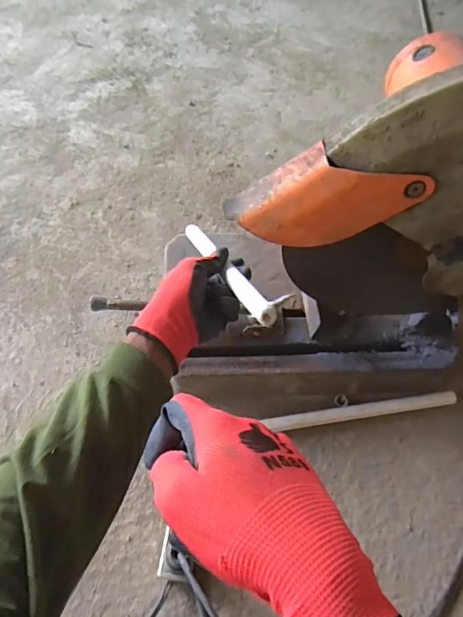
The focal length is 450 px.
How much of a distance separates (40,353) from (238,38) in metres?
0.991

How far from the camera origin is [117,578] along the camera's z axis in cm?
59.7

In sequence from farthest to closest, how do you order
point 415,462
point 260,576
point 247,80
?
1. point 247,80
2. point 415,462
3. point 260,576

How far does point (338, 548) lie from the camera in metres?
0.201

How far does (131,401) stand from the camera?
39.2 centimetres

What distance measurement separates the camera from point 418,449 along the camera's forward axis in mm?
688

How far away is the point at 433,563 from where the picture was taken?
61.2 centimetres

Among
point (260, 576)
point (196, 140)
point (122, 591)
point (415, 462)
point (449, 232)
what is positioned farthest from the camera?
point (196, 140)

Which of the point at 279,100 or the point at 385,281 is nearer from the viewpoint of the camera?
the point at 385,281

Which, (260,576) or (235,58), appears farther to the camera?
(235,58)

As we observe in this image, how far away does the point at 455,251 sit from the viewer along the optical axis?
14.89 inches

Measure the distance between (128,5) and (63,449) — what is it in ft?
4.523

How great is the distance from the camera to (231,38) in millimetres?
1213

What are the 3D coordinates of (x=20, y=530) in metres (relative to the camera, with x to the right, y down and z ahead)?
(-0.138, 0.145, 0.294)

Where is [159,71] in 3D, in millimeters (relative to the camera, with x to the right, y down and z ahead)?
(-183, -600, 1133)

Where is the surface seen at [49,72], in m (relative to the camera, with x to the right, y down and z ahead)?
(-0.457, -0.594, 1.128)

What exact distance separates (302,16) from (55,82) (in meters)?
0.721

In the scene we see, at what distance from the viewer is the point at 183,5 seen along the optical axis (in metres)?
1.290

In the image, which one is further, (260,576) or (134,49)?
(134,49)

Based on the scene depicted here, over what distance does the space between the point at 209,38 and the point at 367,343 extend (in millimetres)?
981

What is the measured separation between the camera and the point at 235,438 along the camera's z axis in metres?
0.242

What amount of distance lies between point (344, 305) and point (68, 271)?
0.499 meters

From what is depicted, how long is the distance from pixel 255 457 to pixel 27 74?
1226 millimetres
